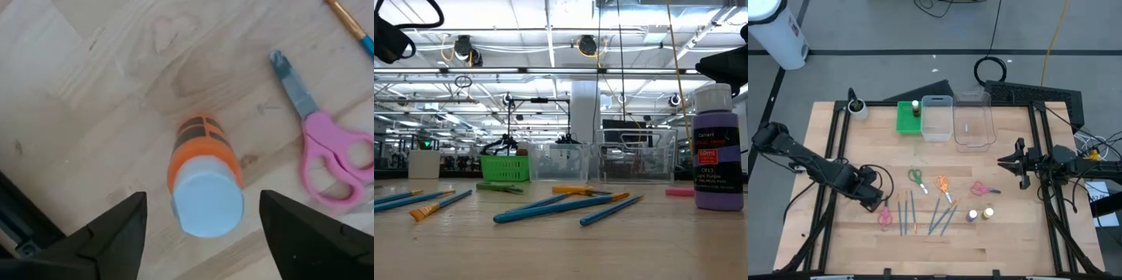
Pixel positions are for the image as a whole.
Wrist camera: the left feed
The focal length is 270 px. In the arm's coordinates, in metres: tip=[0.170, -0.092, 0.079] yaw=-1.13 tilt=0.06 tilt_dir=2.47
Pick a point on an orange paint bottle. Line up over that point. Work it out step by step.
Orange paint bottle: pixel (204, 179)
Going straight down, the gripper lands at: (201, 199)
Offset right in the image ≈ 0.001 m
Offset up in the image ≈ 0.011 m
Image right, in the arm's axes = (cos(yaw), sin(yaw)) = (cos(-1.13), sin(-1.13)) = (0.427, -0.904)
Image up, in the arm's axes = (-sin(yaw), cos(yaw)) = (0.904, 0.427)
Move = offset right × image right + offset up × image up = 0.001 × (0.427, -0.904) + 0.011 × (0.904, 0.427) = (0.010, 0.004) m
New position = tip + move = (0.170, -0.092) + (0.010, 0.004) = (0.180, -0.088) m
Distance to move = √(0.010² + 0.004²) = 0.011 m
Lined up before moving (within 0.02 m)? 0.011 < 0.02, so yes
